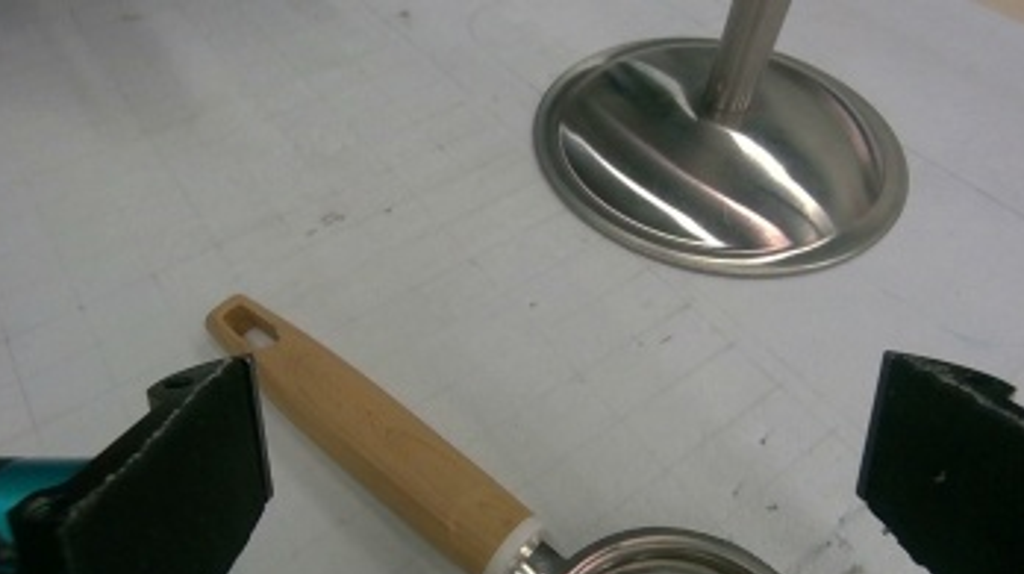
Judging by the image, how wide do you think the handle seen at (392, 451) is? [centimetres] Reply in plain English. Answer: The breadth of the handle seen at (392, 451) is about 2cm.
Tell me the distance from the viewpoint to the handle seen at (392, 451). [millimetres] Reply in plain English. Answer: Measured from the camera, the handle seen at (392, 451) is 162mm away.
